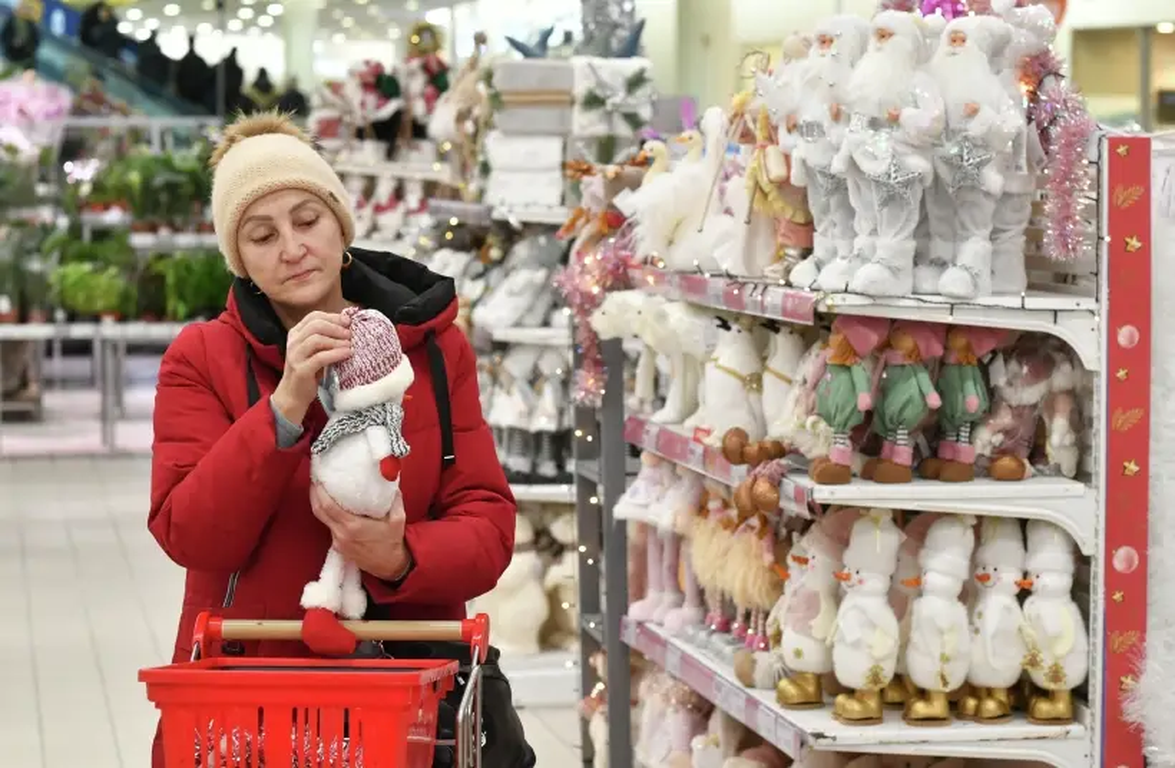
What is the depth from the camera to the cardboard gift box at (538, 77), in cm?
634.0
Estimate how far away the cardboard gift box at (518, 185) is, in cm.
634.4
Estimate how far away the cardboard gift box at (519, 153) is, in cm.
634.8
